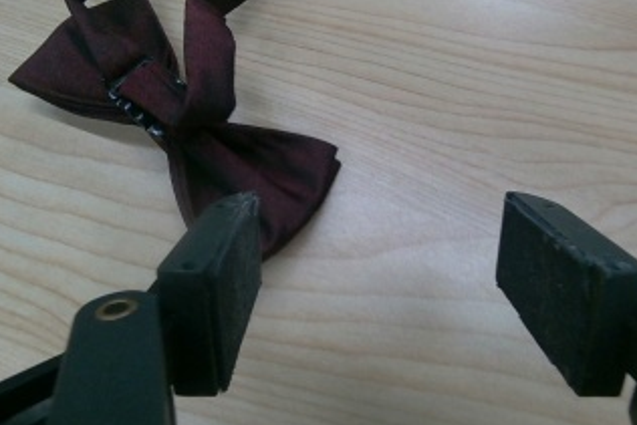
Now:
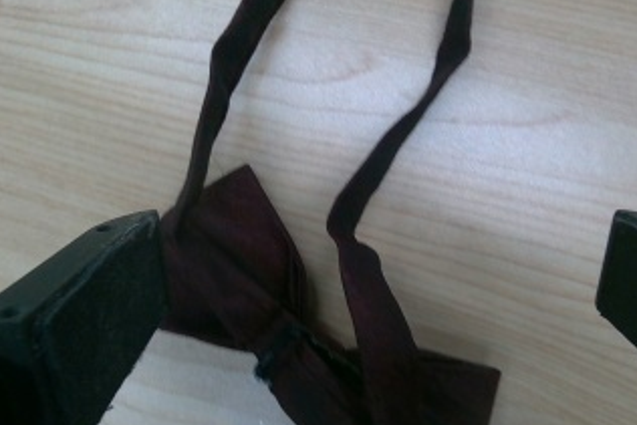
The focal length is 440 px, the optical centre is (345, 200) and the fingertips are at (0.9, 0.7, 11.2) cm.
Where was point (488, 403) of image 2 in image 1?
[326, 178]
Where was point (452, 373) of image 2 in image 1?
[293, 148]
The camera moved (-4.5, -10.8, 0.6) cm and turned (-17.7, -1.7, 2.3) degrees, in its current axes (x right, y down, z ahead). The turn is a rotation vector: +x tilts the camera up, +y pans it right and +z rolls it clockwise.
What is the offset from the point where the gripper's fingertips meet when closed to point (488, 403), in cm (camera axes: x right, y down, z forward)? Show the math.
Same point in image 1: (326, 178)
Lens distortion: small
Corrected for the turn = (326, 178) rotated by (17.7, 1.7, -2.3) degrees = (335, 36)
Shift in y = 36 - 403 = -367 px
Pixels from centre = 36 - 200 = -164 px
Depth = (focal length * move down - pixels from centre * move ahead) / shift = (440 * (-10.8) - (-164) * 0.6) / (-367) = (-4752 - (-98.4)) / (-367) = -4653.6 / (-367) = 12.7 cm
Right of the camera = (x - centre x) * depth / focal length = (488 - 345) * 12.7 / 440 = 4.1 cm
Down from the camera = (y - centre y) * depth / focal length = (403 - 200) * 12.7 / 440 = 5.9 cm
Offset = (right, down, depth) - fingertips = (4.1, 5.9, 12.7) - (0.9, 0.7, 11.2) = (3.2, 5.2, 1.5) cm
Is that point where the fingertips would close? no
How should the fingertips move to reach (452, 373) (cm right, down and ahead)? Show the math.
Same point in image 1: (293, 148)
Lens distortion: small
Corrected for the turn = (293, 148) rotated by (17.7, 1.7, -2.3) degrees = (297, 3)
Shift in y = 3 - 373 = -370 px
Pixels from centre = 3 - 200 = -197 px
Depth = (focal length * move down - pixels from centre * move ahead) / shift = (440 * (-10.8) - (-197) * 0.6) / (-370) = (-4752 - (-118.2)) / (-370) = -4633.8 / (-370) = 12.5 cm
Right of the camera = (x - centre x) * depth / focal length = (452 - 345) * 12.5 / 440 = 3.0 cm
Down from the camera = (y - centre y) * depth / focal length = (373 - 200) * 12.5 / 440 = 4.9 cm
Offset = (right, down, depth) - fingertips = (3.0, 4.9, 12.5) - (0.9, 0.7, 11.2) = (2.1, 4.2, 1.3) cm
Is that point where the fingertips would close? no
